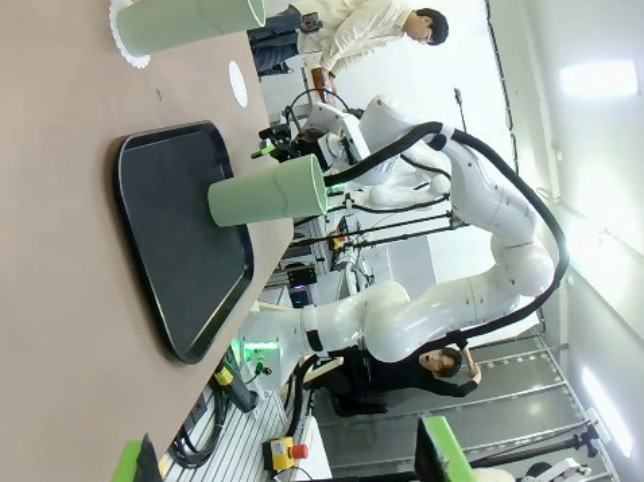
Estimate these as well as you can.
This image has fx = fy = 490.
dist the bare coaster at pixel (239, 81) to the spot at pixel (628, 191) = 2.79 meters
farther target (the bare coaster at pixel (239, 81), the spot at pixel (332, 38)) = the spot at pixel (332, 38)
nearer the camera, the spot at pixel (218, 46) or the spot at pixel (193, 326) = the spot at pixel (193, 326)
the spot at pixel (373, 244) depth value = 2.85 meters
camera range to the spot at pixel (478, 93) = 3.55 meters
